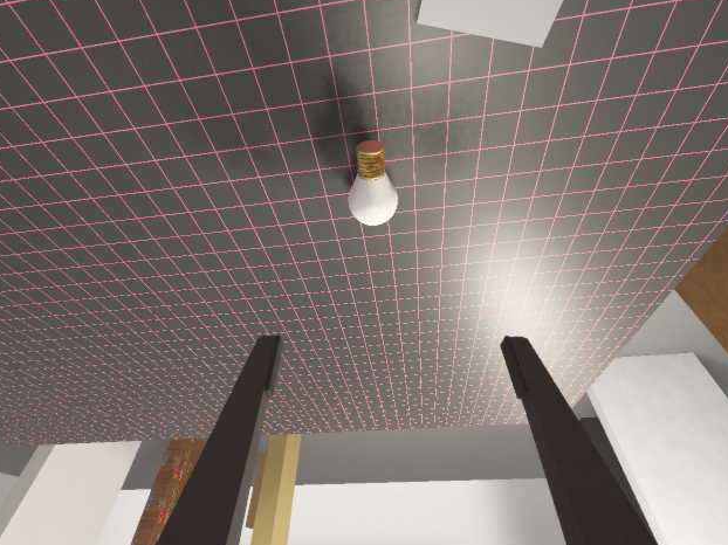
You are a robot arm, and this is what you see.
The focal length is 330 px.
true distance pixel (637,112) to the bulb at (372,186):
5.2 inches
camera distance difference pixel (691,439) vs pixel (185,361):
41.4 inches
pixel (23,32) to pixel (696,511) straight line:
80.7 inches
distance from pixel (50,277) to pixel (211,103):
8.0 inches
